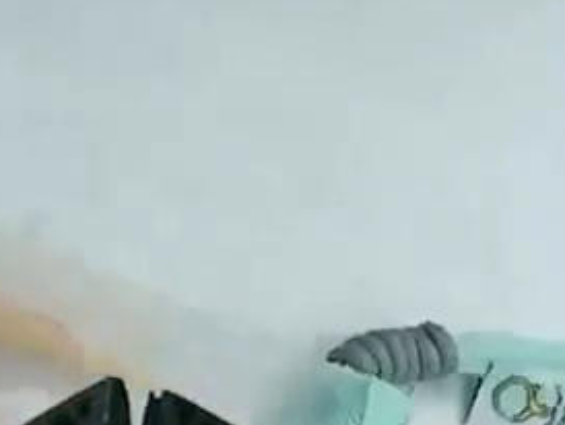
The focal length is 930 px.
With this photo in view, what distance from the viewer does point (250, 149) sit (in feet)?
1.11

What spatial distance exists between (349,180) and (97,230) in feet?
0.33

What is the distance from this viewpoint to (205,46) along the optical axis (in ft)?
1.22

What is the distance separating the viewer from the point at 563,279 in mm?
345

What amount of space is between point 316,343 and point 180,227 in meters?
0.06

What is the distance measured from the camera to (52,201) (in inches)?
11.39

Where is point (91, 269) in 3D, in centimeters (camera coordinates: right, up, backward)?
(-5.7, -1.7, -27.6)

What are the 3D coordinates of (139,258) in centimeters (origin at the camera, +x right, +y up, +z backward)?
(-4.4, -1.4, -28.5)

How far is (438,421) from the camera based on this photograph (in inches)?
11.03

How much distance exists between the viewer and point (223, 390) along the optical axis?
261 mm

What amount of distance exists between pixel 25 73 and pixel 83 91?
0.02 meters

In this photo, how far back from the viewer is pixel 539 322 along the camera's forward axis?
32.4 centimetres

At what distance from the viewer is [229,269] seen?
295 mm

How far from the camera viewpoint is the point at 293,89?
1.215 ft

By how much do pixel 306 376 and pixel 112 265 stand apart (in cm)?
6.8

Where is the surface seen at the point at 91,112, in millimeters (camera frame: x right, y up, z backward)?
(-66, 35, -324)

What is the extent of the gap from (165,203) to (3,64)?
7.9cm
